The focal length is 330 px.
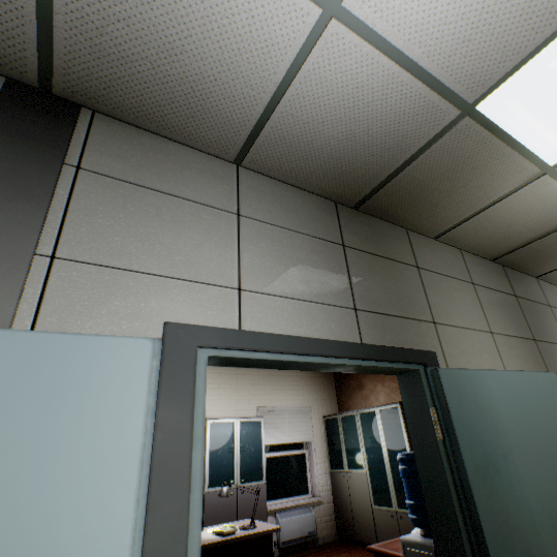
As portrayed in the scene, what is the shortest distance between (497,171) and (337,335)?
167 centimetres

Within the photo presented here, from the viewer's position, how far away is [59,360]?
1.05 meters

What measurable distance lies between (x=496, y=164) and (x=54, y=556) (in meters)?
2.91

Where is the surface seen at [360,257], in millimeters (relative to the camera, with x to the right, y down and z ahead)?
(599, -152, 2387)

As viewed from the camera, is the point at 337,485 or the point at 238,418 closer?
the point at 238,418

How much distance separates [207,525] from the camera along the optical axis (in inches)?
199

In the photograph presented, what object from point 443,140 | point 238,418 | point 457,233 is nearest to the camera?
point 443,140

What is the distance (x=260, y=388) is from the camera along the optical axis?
701 cm

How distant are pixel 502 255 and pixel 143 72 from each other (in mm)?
3654

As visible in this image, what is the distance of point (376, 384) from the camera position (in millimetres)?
6890

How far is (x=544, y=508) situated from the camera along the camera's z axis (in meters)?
2.01

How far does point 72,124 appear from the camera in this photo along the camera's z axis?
163cm

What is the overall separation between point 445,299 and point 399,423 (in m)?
3.73

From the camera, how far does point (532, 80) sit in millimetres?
1701

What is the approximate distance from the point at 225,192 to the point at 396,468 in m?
5.60

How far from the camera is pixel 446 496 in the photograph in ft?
6.22

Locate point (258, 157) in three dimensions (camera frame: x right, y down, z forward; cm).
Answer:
(-12, -76, 207)

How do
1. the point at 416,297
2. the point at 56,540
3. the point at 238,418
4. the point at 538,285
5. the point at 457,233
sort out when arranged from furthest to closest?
1. the point at 238,418
2. the point at 538,285
3. the point at 457,233
4. the point at 416,297
5. the point at 56,540

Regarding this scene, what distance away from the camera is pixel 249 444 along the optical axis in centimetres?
586

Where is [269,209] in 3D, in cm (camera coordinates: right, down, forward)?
(-5, -45, 212)

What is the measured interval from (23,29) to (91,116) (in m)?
0.40

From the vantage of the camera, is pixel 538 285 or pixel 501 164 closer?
pixel 501 164

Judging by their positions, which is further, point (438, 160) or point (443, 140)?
point (438, 160)
